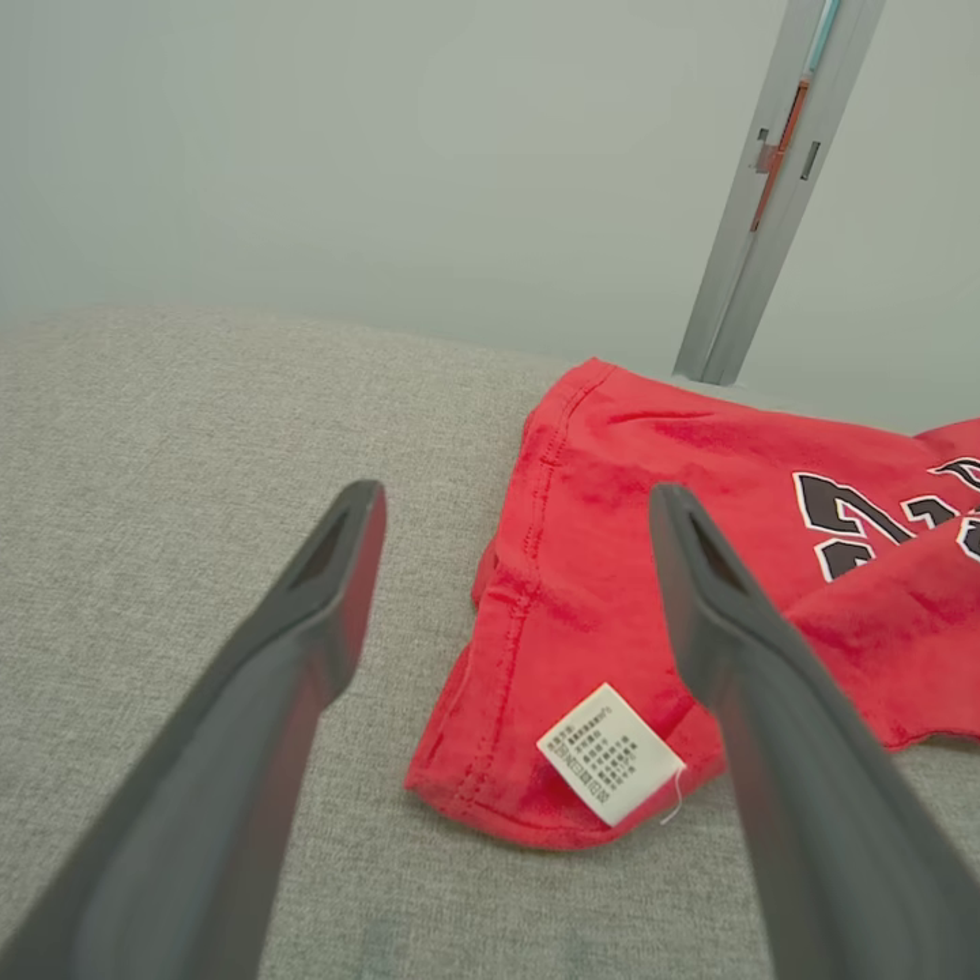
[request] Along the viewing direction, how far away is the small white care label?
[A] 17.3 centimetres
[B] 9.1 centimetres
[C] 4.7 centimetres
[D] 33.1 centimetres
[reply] A
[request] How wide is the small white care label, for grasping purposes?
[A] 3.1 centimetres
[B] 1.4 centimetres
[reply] A
